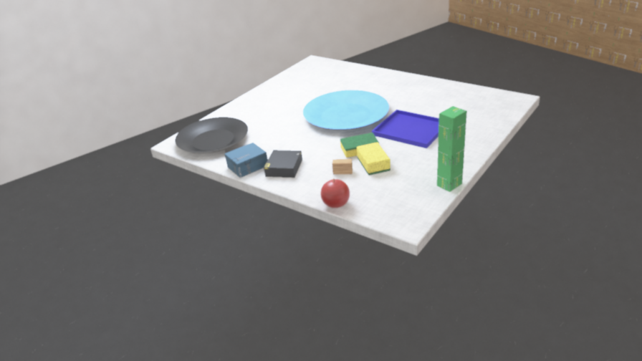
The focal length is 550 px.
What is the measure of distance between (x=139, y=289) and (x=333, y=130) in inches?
51.78

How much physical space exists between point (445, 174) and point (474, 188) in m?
1.61

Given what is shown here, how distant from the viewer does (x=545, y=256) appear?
2.30 meters

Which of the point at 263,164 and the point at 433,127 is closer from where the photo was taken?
the point at 263,164

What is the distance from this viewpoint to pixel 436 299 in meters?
2.15

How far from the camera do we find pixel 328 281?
7.498ft

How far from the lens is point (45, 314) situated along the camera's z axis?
89.67 inches

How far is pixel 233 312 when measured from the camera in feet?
7.18

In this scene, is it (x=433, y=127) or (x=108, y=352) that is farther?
(x=108, y=352)

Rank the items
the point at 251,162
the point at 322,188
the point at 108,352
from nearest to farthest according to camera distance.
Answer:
the point at 322,188, the point at 251,162, the point at 108,352

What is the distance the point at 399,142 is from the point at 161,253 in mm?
1520

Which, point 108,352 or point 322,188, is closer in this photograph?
point 322,188

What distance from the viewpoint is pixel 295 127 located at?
1548 mm

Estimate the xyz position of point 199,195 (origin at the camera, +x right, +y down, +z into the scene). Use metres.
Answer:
(-0.645, 0.078, 2.913)

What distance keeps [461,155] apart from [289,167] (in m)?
0.40

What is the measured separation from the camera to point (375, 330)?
80.69 inches

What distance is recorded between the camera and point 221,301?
7.366ft

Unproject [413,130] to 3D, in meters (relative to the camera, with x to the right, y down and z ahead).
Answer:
(0.248, -0.135, 1.467)

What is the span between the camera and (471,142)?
4.575 feet

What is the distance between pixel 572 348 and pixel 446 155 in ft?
3.74

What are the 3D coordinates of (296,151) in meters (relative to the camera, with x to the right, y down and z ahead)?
(-0.062, -0.073, 1.380)

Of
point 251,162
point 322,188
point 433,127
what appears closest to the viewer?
point 322,188

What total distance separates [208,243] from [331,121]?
1252 mm
